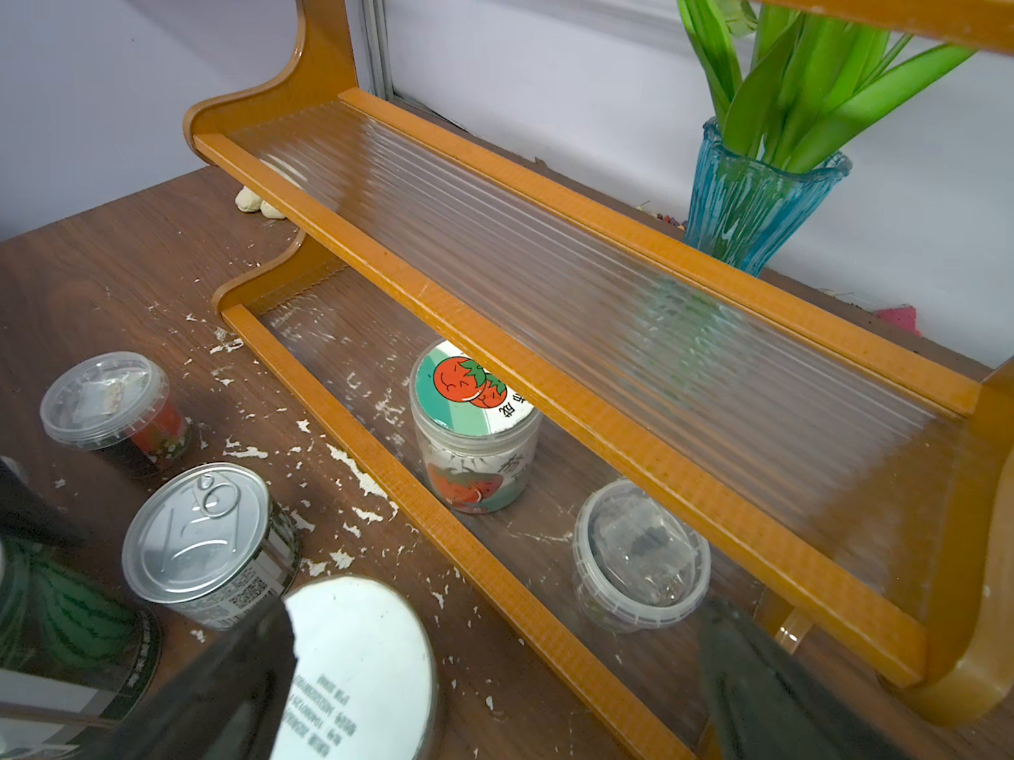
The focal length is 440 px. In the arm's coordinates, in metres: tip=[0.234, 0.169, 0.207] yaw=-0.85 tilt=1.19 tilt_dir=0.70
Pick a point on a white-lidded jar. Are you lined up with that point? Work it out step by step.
White-lidded jar: pixel (640, 556)
Going straight down, the gripper lands at: (475, 728)
Gap right in the picture ≈ 0.082 m
Gap up in the picture ≈ 0.062 m
Picture right, in the arm's axes = (cos(yaw), sin(yaw)) = (cos(-0.85), sin(-0.85)) = (0.660, -0.751)
Picture up, in the arm's axes = (-sin(yaw), cos(yaw)) = (0.751, 0.660)
Move = gap right × picture right + gap up × picture up = 0.082 × (0.660, -0.751) + 0.062 × (0.751, 0.660) = (0.101, -0.021) m
Goal = tip + move = (0.234, 0.169) + (0.101, -0.021) = (0.335, 0.148) m
Length of the move = √(0.101² + (-0.021)²) = 0.103 m
Lined up (within 0.02 m)? 0.103 ≥ 0.02, so no
